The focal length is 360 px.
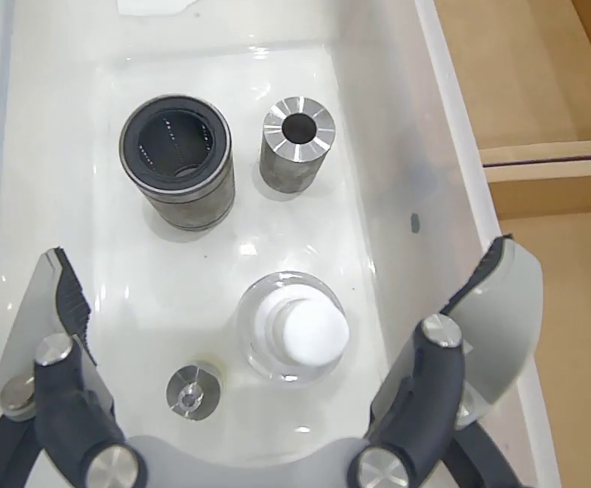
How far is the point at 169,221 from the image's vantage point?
0.699ft

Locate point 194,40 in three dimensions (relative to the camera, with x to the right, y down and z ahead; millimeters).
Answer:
(-70, -140, 234)

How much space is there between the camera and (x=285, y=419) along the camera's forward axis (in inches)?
8.27

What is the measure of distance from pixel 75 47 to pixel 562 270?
354 mm

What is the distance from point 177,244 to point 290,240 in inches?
2.76

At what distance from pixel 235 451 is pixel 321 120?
18.9cm

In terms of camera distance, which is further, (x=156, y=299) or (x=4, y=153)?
(x=156, y=299)

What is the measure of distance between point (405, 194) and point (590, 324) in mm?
162

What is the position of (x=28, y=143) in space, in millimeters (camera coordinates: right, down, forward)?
(-131, -49, 162)

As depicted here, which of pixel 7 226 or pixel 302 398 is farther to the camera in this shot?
pixel 302 398

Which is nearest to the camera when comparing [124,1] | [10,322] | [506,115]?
[10,322]

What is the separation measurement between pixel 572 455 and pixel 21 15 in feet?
1.28

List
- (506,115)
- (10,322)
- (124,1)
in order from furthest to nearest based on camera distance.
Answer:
(506,115) → (124,1) → (10,322)

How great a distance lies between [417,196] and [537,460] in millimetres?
113

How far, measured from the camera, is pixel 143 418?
7.85 inches

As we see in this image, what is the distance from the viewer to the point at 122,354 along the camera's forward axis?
20.3 cm

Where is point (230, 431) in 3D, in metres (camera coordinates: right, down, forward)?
(-0.038, 0.106, 0.205)

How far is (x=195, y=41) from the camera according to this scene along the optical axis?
0.769ft

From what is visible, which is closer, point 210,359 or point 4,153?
point 4,153

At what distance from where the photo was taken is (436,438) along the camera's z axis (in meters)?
0.07

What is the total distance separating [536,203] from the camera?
0.22 meters

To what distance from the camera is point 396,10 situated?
172 mm

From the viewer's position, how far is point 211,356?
0.692ft
